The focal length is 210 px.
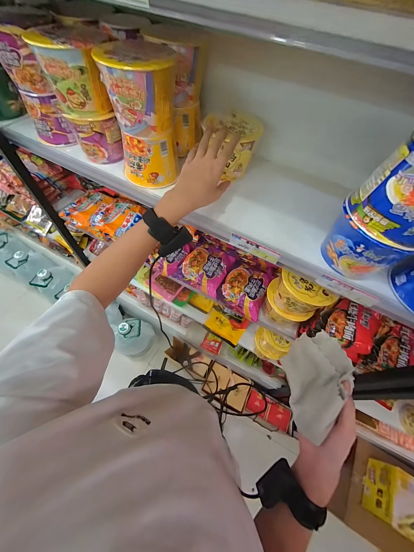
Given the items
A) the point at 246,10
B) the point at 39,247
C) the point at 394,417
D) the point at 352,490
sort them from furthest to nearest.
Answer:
the point at 39,247
the point at 352,490
the point at 394,417
the point at 246,10

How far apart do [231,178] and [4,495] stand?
1.817ft

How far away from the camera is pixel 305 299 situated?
18.60 inches

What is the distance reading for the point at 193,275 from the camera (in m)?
0.649

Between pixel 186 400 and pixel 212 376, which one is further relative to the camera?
pixel 212 376

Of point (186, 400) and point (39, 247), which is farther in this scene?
point (39, 247)

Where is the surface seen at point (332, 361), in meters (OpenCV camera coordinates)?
(0.199, 0.135, 0.347)

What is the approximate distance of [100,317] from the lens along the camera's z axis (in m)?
0.331

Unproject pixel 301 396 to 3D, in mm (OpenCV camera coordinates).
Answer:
(154, 196, 356)

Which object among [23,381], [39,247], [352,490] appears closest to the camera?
[23,381]

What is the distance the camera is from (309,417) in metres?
0.330

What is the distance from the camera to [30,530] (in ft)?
0.451

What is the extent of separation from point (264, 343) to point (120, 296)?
2.962 ft

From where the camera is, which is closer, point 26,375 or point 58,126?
point 26,375

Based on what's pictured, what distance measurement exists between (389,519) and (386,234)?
1.287 meters

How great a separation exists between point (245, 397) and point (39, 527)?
121.7 cm

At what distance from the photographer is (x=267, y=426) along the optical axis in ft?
3.825

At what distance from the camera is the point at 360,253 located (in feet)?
1.125

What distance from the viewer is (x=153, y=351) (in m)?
1.496

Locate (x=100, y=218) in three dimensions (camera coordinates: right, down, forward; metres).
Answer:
(-0.339, -0.183, 0.673)

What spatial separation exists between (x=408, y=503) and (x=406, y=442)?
0.958ft

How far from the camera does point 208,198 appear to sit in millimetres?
388

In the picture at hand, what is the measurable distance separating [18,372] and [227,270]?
0.532 meters
